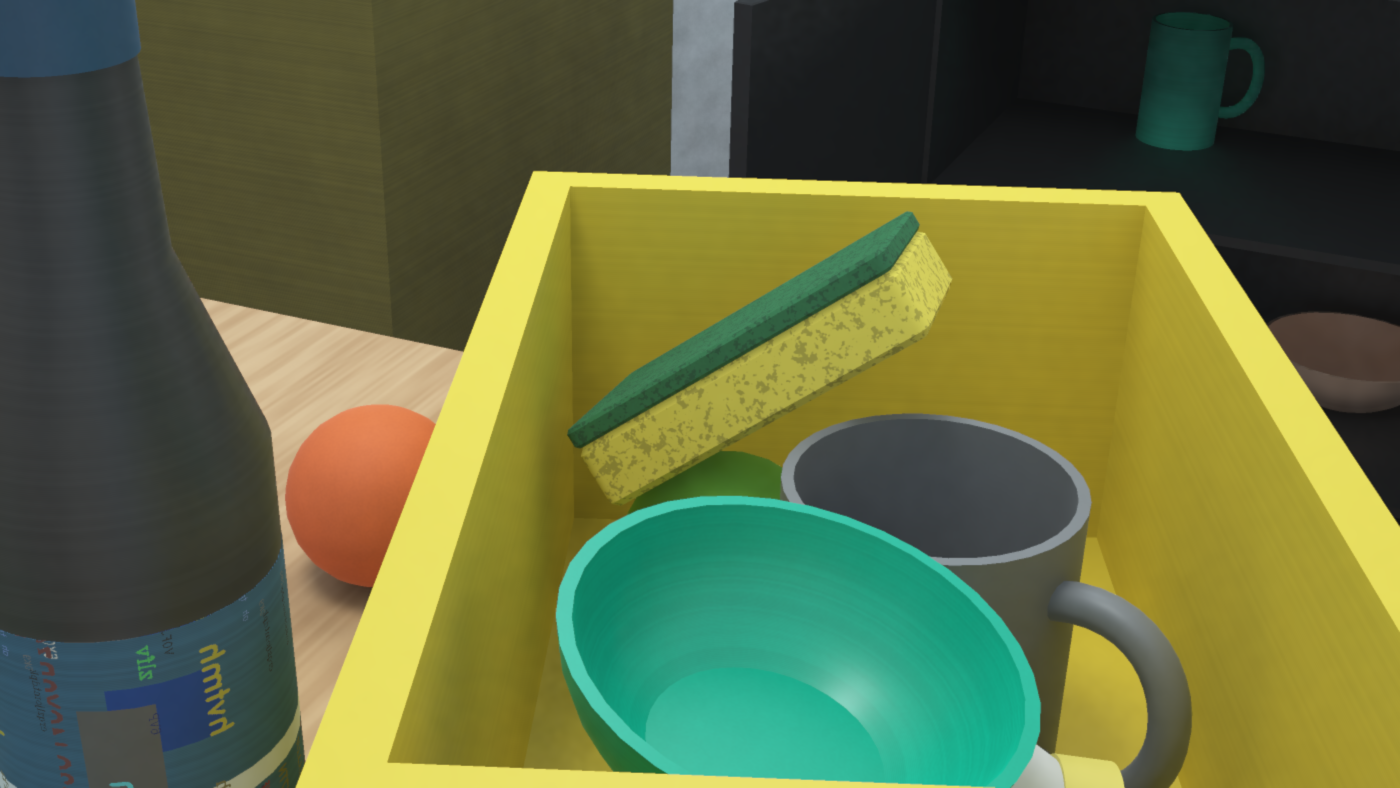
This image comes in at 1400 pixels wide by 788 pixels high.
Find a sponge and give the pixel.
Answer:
(765, 360)

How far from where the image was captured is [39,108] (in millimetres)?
272

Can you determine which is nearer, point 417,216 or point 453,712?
point 453,712

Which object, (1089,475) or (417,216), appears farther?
(417,216)

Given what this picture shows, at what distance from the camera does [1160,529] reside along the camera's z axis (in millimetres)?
475

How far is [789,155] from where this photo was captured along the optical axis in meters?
1.173

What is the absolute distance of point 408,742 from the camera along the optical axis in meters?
0.281

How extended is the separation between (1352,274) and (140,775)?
4.692 feet

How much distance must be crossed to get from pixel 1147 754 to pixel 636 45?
4.748 ft

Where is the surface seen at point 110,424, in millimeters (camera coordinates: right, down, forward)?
(-102, 5, 289)

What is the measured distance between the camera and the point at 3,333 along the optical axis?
0.942 ft

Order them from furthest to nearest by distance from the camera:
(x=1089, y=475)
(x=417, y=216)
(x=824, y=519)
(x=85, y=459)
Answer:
(x=417, y=216)
(x=1089, y=475)
(x=824, y=519)
(x=85, y=459)

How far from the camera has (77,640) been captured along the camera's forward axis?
29.9 centimetres

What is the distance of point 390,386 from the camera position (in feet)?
2.148

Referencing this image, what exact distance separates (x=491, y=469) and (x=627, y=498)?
91 millimetres

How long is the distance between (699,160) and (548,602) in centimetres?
273.9

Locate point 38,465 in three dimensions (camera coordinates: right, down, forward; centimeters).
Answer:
(-11.4, 1.2, 28.8)

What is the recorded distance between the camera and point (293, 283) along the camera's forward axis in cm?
142.0
